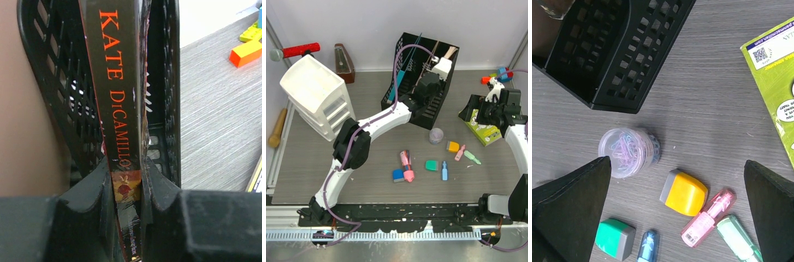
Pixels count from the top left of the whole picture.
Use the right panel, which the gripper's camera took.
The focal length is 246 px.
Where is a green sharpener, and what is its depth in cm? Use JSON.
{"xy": [615, 238], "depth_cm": 33.1}
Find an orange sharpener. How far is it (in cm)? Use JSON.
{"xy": [685, 192], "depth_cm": 28.9}
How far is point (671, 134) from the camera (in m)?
0.320
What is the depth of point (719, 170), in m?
0.297
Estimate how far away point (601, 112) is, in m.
0.362
